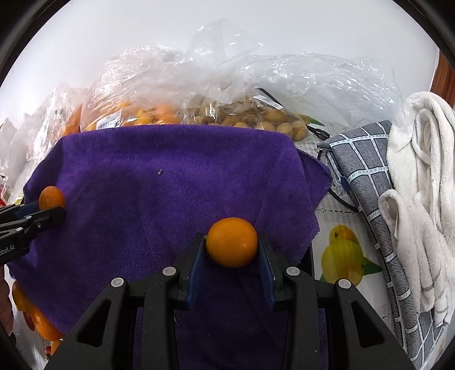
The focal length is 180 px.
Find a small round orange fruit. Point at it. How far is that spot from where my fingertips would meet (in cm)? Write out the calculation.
Where the fingertips would meet: at (232, 242), depth: about 12.9 cm
Small round orange fruit: at (231, 243), depth: about 10.0 cm
Forward = object depth - fingertip depth = 10.0 - 12.9 = -2.9 cm
Right of the fingertips: about -0.1 cm
Down from the fingertips: about -0.7 cm
Total distance = sqrt(forward^2 + right^2 + down^2) = sqrt((-2.9)^2 + (-0.1)^2 + (-0.7)^2) = 3.0 cm
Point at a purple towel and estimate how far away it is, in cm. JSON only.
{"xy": [131, 217], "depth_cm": 13.6}
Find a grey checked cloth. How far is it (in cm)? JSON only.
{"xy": [356, 153], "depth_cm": 15.0}
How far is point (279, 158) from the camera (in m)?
0.154
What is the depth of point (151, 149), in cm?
17.3
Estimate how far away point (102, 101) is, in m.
0.181
